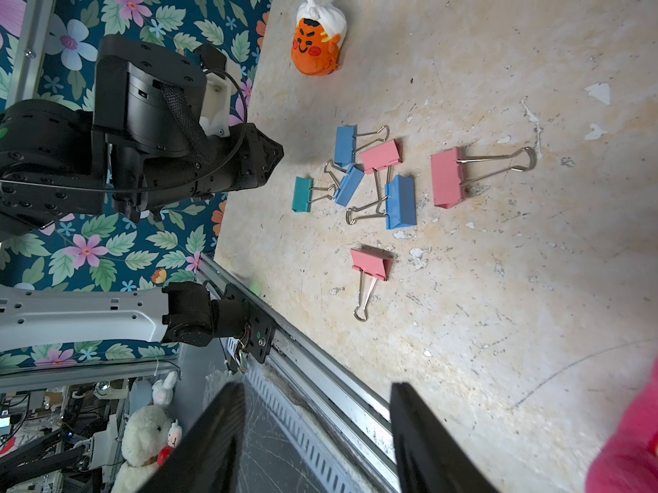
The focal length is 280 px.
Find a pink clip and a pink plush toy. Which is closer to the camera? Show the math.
Pink clip: pixel (380, 158), depth ≈ 33.0 cm
Pink plush toy: pixel (630, 454), depth ≈ 13.3 cm
Compare the depths: 13.3 < 33.0
Closer: pink plush toy
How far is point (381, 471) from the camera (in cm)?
28.2
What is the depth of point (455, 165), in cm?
25.6
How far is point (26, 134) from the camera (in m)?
0.186
